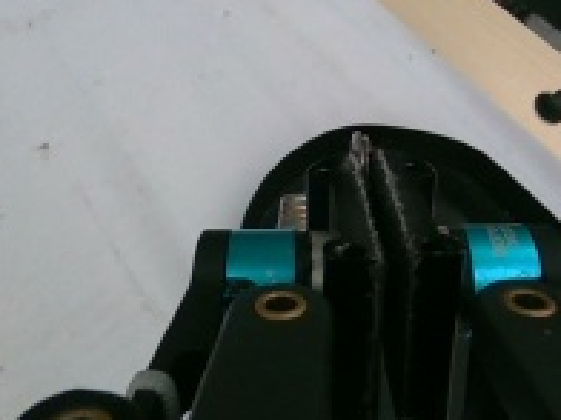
[request] Tell me how much more distant the tray at (284, 172) is than the point at (236, 350).
[reply] about 28.6 cm
[request] Tell me how much more distant the point at (390, 30) is than the point at (319, 415).
[reply] about 36.0 cm
[request] Tell me how much more distant the point at (193, 207) is than the point at (496, 238).
[reply] about 28.3 cm
[request] in the picture how much farther away the point at (450, 104) is than the point at (473, 261)
[reply] about 30.1 cm
[request] Q: distance between the tray at (284, 172) and the point at (450, 104)?
[reply] about 11.8 cm
[request] How far do you reckon the point at (319, 415) is from the point at (496, 238)?
[reply] about 4.1 cm
[request] Now find how far the point at (390, 30) is from the point at (473, 261).
[reply] about 36.2 cm
